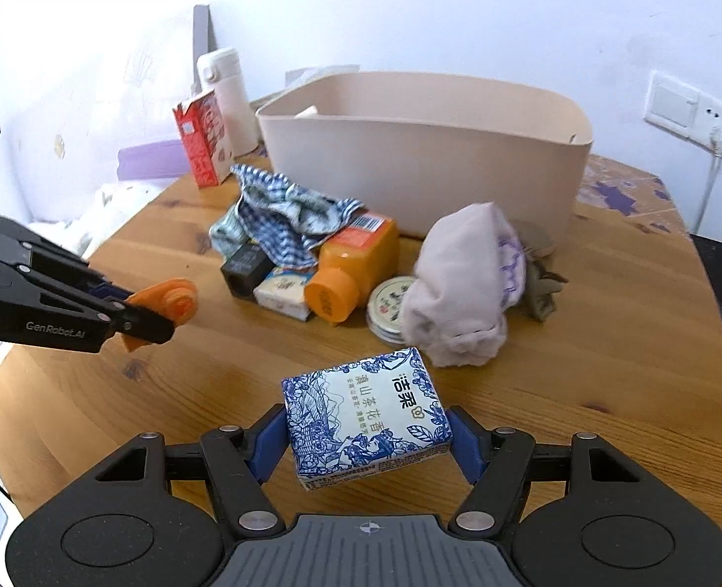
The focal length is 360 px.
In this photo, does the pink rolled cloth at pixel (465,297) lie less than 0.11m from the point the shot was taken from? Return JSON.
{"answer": false}
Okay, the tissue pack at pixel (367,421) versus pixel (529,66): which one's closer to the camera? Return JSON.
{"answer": "tissue pack at pixel (367,421)"}
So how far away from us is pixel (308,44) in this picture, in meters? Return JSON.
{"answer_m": 0.538}
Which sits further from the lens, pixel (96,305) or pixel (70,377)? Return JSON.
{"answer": "pixel (70,377)"}
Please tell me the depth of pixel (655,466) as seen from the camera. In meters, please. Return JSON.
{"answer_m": 0.154}
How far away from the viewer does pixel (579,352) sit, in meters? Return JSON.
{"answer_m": 0.223}
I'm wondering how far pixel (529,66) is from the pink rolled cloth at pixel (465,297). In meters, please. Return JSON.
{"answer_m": 0.471}
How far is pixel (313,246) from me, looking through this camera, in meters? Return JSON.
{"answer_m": 0.247}
